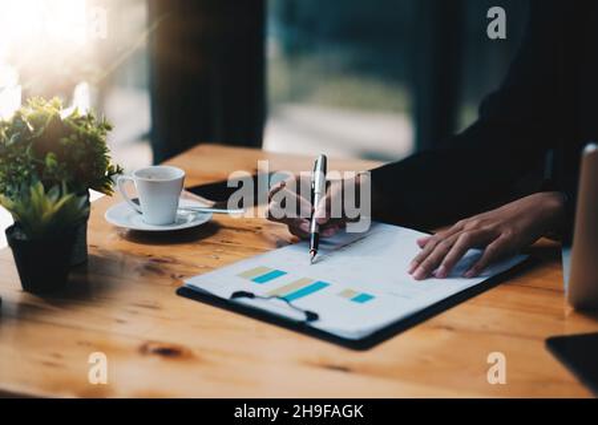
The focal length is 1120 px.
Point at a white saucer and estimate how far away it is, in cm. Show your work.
Pixel: (138, 223)
Endpoints: (105, 217), (210, 217)
Size in pixels = 210 - 105 = 105 px
Actual size ≈ 13.3 cm
Depth = focal length * actual size / size in pixels = 1120 * 13.3 / 105 = 141.9 cm
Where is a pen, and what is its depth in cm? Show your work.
Pixel: (315, 201)
Endpoints: (311, 263), (320, 156)
Size in pixels = sqrt((320 - 311)^2 + (263 - 156)^2) = 107 px
Actual size ≈ 13.6 cm
Depth = focal length * actual size / size in pixels = 1120 * 13.6 / 107 = 142.4 cm
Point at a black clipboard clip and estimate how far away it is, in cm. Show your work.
Pixel: (289, 303)
Endpoints: (233, 292), (319, 316)
Size in pixels = sqrt((319 - 233)^2 + (316 - 292)^2) = 89 px
Actual size ≈ 9.0 cm
Depth = focal length * actual size / size in pixels = 1120 * 9.0 / 89 = 113.3 cm
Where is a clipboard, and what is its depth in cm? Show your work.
Pixel: (347, 340)
Endpoints: (180, 295), (533, 263)
Size in pixels = sqrt((533 - 180)^2 + (295 - 263)^2) = 354 px
Actual size ≈ 35.9 cm
Depth = focal length * actual size / size in pixels = 1120 * 35.9 / 354 = 113.6 cm
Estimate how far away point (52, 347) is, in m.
1.09
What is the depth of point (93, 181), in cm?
126.5
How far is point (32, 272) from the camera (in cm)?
120.2
